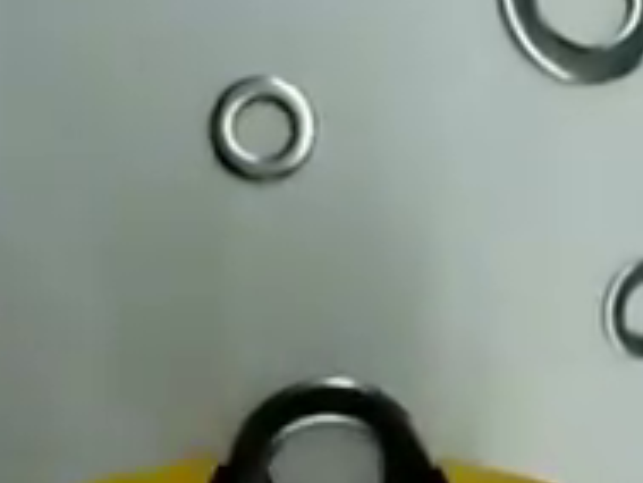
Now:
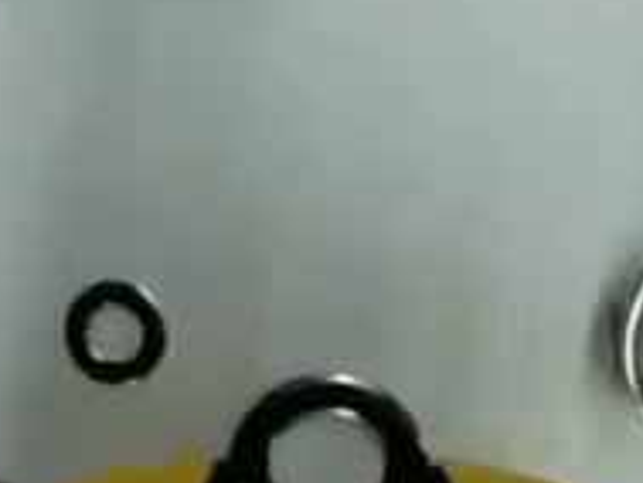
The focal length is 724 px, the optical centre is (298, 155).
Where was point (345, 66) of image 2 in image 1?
out of view
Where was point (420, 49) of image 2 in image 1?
out of view
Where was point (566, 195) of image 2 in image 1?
out of view
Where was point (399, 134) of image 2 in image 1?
out of view
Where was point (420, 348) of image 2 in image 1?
out of view
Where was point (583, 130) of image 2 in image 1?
out of view
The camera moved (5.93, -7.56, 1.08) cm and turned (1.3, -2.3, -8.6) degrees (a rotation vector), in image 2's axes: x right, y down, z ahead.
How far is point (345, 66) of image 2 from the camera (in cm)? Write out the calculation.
Same point in image 1: out of view, so can't triangulate
Depth by eye ≈ 13.2 cm
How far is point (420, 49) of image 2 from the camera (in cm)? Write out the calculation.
Same point in image 1: out of view, so can't triangulate
Depth by eye ≈ 13.2 cm
